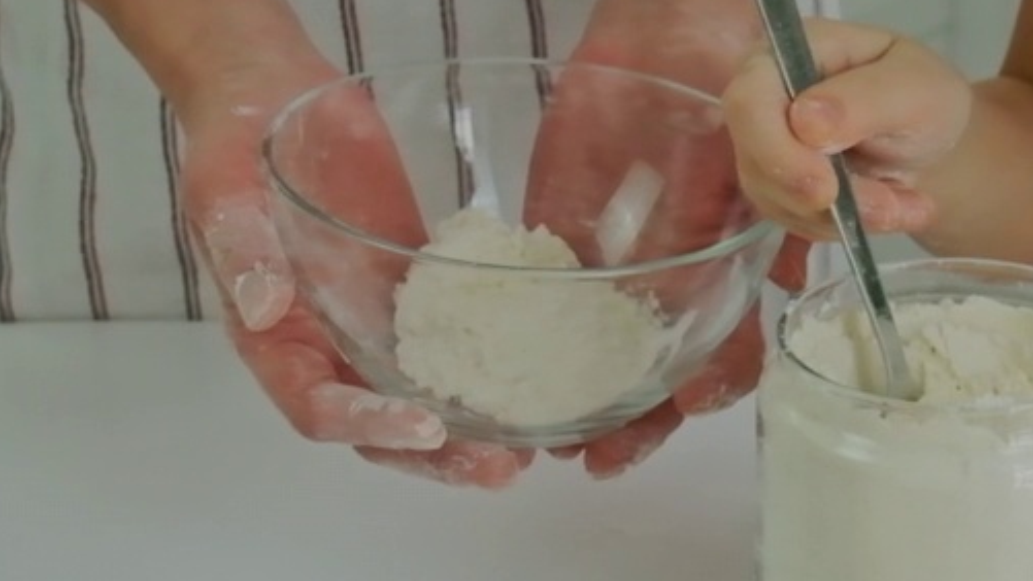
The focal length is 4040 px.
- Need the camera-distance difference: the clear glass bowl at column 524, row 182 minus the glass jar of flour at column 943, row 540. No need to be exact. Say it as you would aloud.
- One foot
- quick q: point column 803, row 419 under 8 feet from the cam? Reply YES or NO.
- YES
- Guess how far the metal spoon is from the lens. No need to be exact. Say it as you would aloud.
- Four feet
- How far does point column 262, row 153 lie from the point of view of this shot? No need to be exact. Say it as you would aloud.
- Four feet
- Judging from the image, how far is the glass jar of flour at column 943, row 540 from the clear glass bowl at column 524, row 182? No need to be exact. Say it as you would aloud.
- One foot
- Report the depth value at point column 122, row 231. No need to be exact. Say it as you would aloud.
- Five feet
